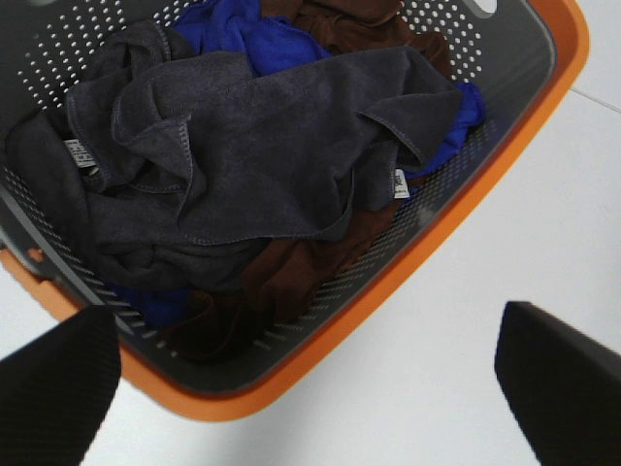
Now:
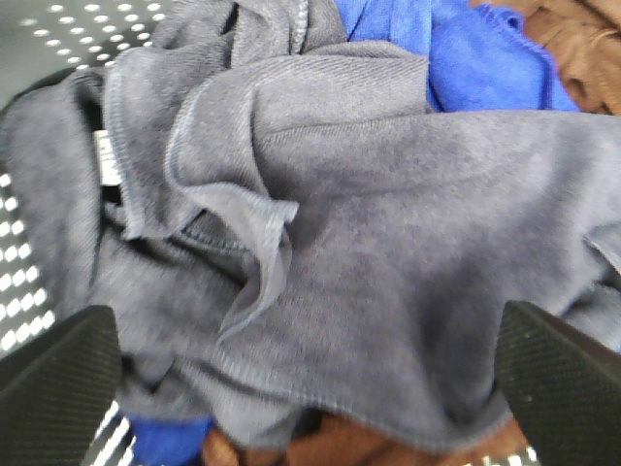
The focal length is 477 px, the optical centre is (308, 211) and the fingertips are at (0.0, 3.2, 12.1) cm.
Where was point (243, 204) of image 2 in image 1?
[163, 129]
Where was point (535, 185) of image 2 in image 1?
[326, 99]
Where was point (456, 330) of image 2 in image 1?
[312, 187]
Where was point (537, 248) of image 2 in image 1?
[338, 130]
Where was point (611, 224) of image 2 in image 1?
[369, 103]
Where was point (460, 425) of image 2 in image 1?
[327, 224]
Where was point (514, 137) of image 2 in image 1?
[305, 77]
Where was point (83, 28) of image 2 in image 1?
[46, 77]
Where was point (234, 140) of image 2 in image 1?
[148, 112]
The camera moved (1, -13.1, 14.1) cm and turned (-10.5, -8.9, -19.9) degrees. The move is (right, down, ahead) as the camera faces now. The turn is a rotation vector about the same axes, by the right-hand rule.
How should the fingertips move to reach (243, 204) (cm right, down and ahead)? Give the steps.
Same point in image 1: (163, 129)
Lens distortion: small
Without the rotation = (163, 129) rotated by (10.5, 8.9, 19.9) degrees = (286, 7)
Disparity in y = 7 − 204 = -197 px
Pixels from centre = 7 − 211 = -204 px
Depth = (focal length × move down − pixels from centre × move ahead) / disparity = (477 × (-13.1) − (-204) × 14.1) / (-197) = (-6248.7 − (-2876.4)) / (-197) = -3372.3 / (-197) = 17.1 cm
Right of the camera = (x − centre x) × depth / focal length = (243 − 308) × 17.1 / 477 = -2.3 cm
Down from the camera = (y − centre y) × depth / focal length = (204 − 211) × 17.1 / 477 = -0.3 cm
Offset = (right, down, depth) − fingertips = (-2.3, -0.3, 17.1) − (0.0, 3.2, 12.1) = (-2.3, -3.5, 5.0) cm
Between the fingers? no
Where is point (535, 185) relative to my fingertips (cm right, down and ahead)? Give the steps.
Same point in image 1: (326, 99)
Lens distortion: small
Without the rotation = (326, 99) rotated by (10.5, 8.9, 19.9) degrees = (460, 27)
Disparity in y = 27 − 185 = -158 px
Pixels from centre = 27 − 211 = -184 px
Depth = (focal length × move down − pixels from centre × move ahead) / disparity = (477 × (-13.1) − (-184) × 14.1) / (-158) = (-6248.7 − (-2594.4)) / (-158) = -3654.3 / (-158) = 23.1 cm
Right of the camera ≈ 10.9 cm
Down from the camera ≈ -1.2 cm
Offset = (right, down, depth) − fingertips = (10.9, -1.2, 23.1) − (0.0, 3.2, 12.1) = (10.9, -4.4, 11.0) cm
Between the fingers? no
